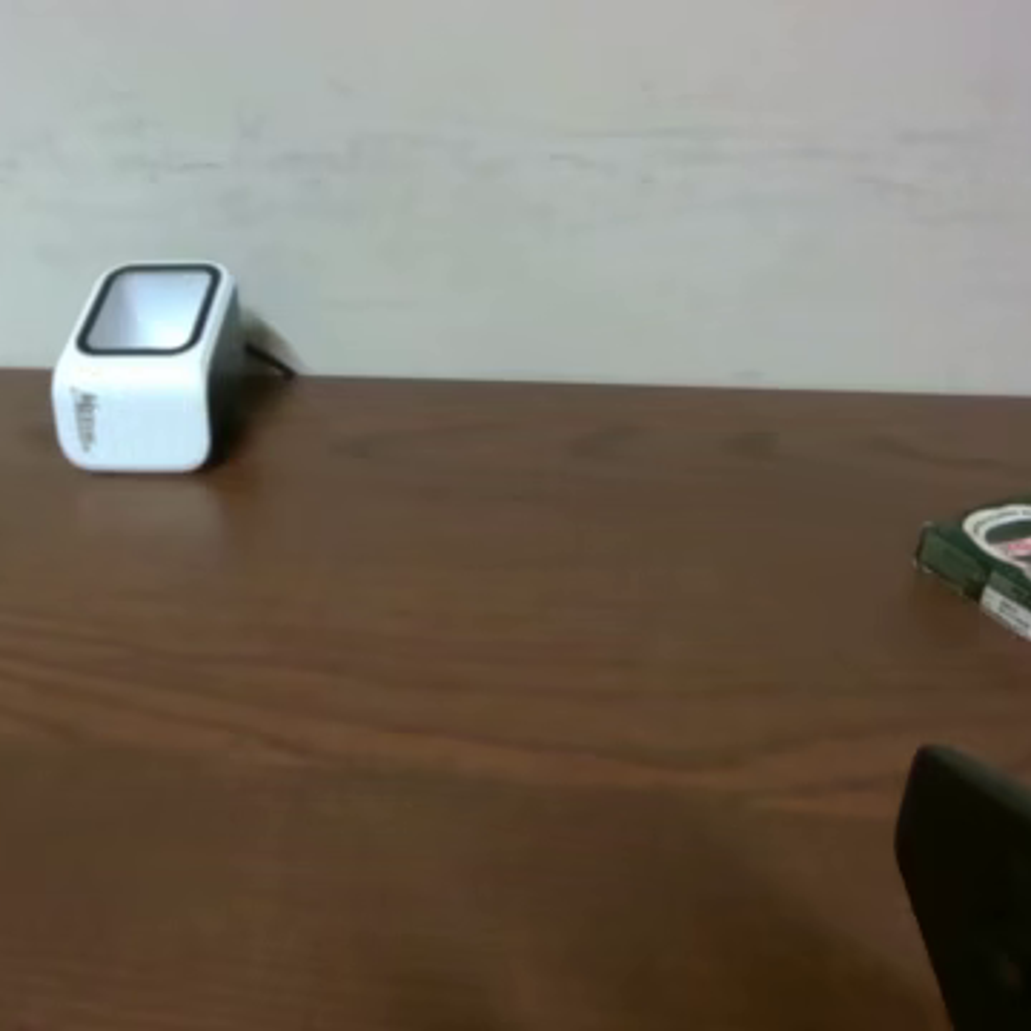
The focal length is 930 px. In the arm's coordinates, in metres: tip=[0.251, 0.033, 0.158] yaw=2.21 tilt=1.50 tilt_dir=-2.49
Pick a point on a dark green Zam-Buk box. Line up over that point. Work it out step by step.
Dark green Zam-Buk box: pixel (1020, 557)
Going straight down, the gripper lands: below the picture
Gap right in the picture: about 0.251 m
Gap up in the picture: about 0.269 m
Picture right, in the arm's axes = (cos(yaw), sin(yaw)) = (cos(2.21), sin(2.21)) = (-0.597, 0.803)
Picture up, in the arm's axes = (-sin(yaw), cos(yaw)) = (-0.803, -0.597)
Move = gap right * picture right + gap up * picture up = 0.251 * (-0.597, 0.803) + 0.269 * (-0.803, -0.597) = (-0.366, 0.041) m
New position = tip + move = (0.251, 0.033) + (-0.366, 0.041) = (-0.115, 0.074) m
Length of the move = sqrt((-0.366)^2 + 0.041^2) = 0.368 m
Lined up before the move (within 0.02 m)? 0.368 >= 0.02, so no
